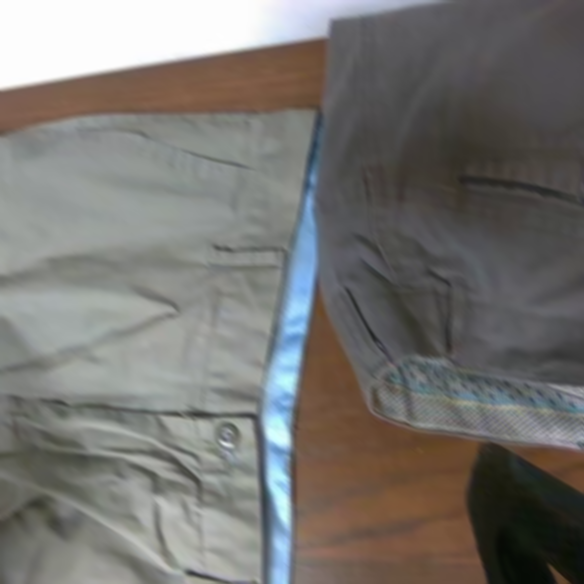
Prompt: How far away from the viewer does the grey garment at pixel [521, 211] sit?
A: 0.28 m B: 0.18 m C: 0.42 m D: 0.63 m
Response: A

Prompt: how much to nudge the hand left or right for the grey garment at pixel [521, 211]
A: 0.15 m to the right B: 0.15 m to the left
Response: A

